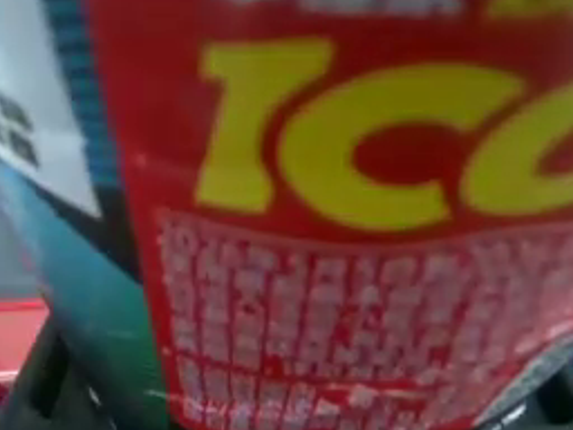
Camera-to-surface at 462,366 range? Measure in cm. 5 centimetres
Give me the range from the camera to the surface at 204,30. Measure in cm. 3 centimetres
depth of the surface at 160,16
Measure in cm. 3 centimetres
